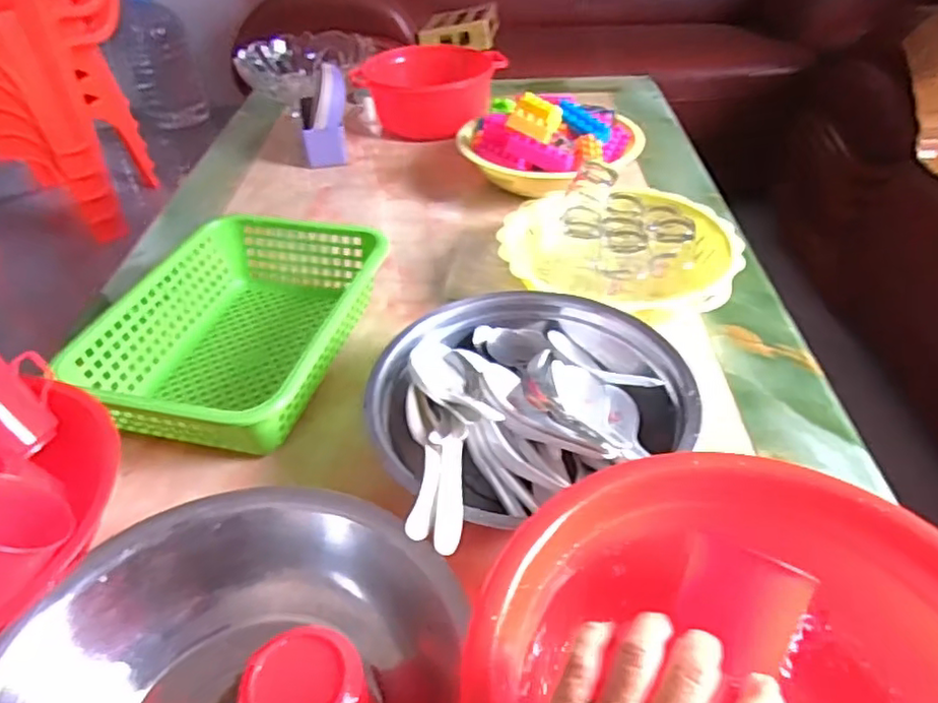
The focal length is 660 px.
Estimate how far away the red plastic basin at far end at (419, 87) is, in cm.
111.2
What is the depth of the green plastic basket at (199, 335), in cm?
65.3
